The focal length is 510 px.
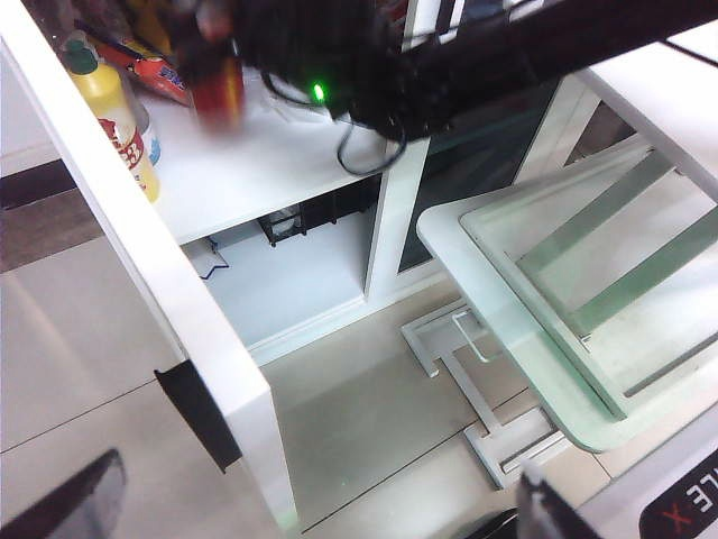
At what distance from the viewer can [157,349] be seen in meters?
1.127

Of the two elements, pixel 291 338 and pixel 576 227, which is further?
pixel 291 338

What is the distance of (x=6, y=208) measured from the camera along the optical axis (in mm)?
1292

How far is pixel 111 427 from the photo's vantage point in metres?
1.026

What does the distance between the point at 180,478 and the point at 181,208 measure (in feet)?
1.859

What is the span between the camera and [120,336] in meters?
1.135

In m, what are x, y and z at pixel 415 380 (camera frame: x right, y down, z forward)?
(0.107, 0.248, 1.153)

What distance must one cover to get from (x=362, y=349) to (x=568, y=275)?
52.2 centimetres

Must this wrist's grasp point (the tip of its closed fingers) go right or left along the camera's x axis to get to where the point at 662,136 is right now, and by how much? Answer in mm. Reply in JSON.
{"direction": "right", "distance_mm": 264}

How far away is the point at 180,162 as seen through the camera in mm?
762

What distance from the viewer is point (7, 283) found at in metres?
1.183

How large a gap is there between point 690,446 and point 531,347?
434 millimetres

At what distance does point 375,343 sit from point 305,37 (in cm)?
87.3

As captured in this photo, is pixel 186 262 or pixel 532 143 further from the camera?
pixel 532 143

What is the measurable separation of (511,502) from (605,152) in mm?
721

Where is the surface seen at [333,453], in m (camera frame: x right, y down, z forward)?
(-0.072, 0.377, 1.057)

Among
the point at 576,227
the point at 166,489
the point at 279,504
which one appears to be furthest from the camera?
the point at 166,489

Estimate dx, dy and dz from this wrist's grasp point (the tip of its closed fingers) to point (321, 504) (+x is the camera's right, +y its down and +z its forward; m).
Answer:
(-0.083, 0.422, 0.911)

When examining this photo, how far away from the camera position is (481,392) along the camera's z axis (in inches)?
44.77

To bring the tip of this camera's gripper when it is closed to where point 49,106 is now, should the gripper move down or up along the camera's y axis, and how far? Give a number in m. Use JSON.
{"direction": "up", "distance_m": 0.116}

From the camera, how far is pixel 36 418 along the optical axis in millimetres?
1023

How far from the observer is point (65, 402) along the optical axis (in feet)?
3.434

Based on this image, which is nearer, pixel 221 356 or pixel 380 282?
pixel 221 356

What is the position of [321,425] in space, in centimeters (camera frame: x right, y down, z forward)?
(-10.0, 32.8, 108.4)

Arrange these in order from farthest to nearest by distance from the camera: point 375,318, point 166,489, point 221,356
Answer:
point 375,318, point 166,489, point 221,356

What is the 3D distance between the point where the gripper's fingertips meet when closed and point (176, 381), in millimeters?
126

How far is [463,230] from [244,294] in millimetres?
518
